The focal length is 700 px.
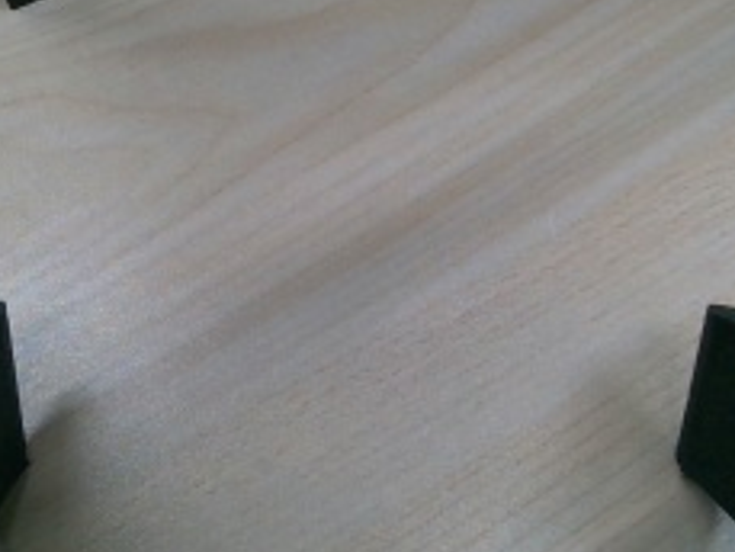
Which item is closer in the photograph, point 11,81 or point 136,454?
point 136,454

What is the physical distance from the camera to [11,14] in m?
0.20

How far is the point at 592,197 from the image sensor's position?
0.18 metres

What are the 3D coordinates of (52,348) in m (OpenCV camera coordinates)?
(-0.070, 0.016, 0.148)

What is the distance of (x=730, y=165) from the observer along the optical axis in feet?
0.63

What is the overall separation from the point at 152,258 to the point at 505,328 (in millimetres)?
84

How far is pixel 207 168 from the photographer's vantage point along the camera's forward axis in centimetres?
17.7

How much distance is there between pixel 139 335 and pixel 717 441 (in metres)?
0.11

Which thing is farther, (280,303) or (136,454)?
(280,303)

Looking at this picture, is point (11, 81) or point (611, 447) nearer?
point (611, 447)

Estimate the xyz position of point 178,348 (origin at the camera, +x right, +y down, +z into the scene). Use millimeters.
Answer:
(-42, 16, 152)

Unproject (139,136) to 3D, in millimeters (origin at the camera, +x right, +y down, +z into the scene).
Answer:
(-60, -37, 180)

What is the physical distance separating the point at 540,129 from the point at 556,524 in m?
0.10

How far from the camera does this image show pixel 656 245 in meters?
0.18

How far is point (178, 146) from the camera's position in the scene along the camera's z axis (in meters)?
0.18

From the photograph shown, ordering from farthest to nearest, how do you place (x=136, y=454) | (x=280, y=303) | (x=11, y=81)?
(x=11, y=81) > (x=280, y=303) > (x=136, y=454)

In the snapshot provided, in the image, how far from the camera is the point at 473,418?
151 mm

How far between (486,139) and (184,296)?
90 mm

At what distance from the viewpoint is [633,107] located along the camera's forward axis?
0.656 ft

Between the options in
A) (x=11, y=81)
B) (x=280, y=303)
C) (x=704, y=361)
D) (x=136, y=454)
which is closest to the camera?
(x=704, y=361)

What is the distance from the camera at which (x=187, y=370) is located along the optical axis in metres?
0.15

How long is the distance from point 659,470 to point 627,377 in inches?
0.81

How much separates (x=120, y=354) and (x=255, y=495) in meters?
0.04
